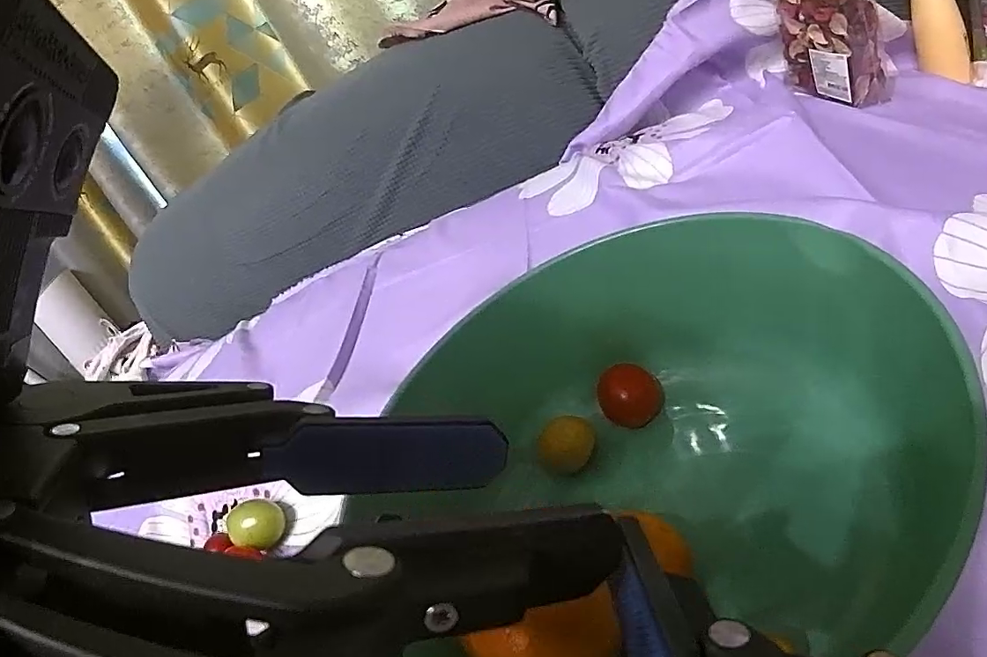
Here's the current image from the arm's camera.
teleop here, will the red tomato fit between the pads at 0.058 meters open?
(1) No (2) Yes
(2)
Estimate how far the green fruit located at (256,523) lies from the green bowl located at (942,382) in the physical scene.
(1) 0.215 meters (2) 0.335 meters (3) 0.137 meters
(2)
